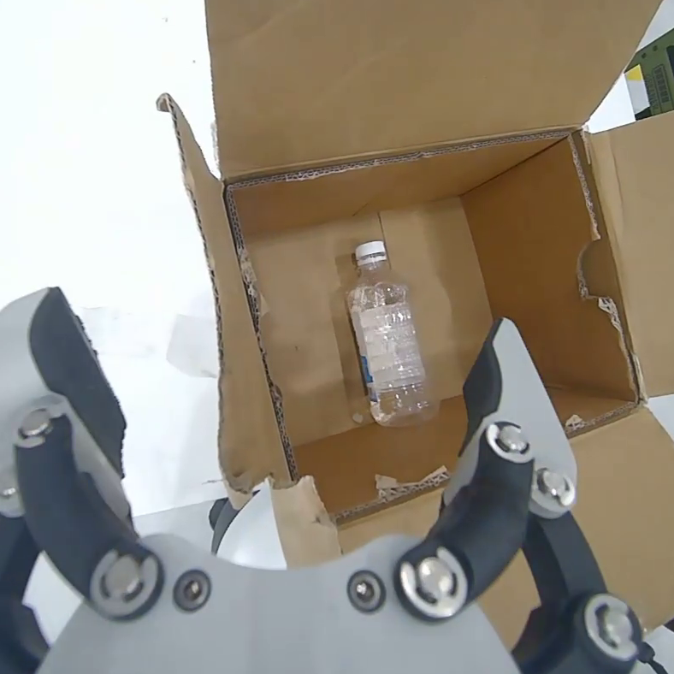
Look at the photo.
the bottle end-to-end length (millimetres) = 182
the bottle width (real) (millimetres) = 61
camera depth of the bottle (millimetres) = 400
